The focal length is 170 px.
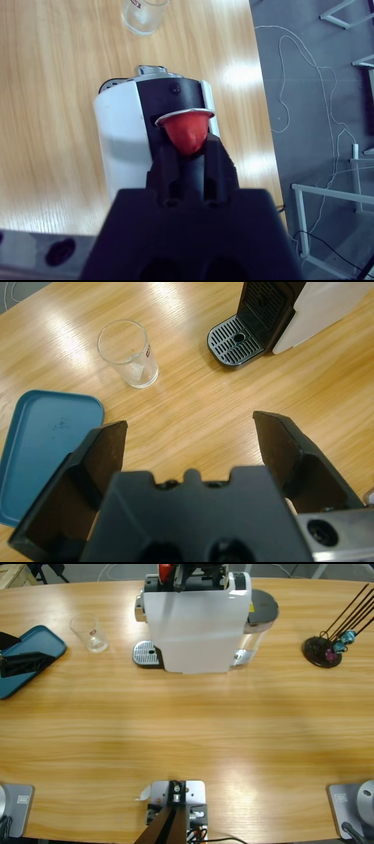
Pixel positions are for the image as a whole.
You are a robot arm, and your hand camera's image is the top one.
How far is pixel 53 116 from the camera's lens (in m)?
0.262

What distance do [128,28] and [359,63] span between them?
3403mm

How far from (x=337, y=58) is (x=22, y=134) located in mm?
3087

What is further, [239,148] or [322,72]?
[322,72]

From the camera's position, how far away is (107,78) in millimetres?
298

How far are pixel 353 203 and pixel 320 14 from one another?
243.5 cm

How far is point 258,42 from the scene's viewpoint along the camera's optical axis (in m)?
1.519

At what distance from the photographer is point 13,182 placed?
237mm

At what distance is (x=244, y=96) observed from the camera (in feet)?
1.449

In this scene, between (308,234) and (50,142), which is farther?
(308,234)

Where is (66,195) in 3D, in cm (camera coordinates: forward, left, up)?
(26.6, 19.4, -7.3)

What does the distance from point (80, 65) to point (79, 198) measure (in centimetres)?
21.4

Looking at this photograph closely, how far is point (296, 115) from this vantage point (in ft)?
5.690

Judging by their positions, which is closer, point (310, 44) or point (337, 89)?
point (310, 44)

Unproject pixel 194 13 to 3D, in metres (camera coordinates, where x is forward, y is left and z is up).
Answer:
(0.383, -0.007, 0.300)

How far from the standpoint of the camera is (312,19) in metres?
1.935

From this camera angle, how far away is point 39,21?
0.837 feet
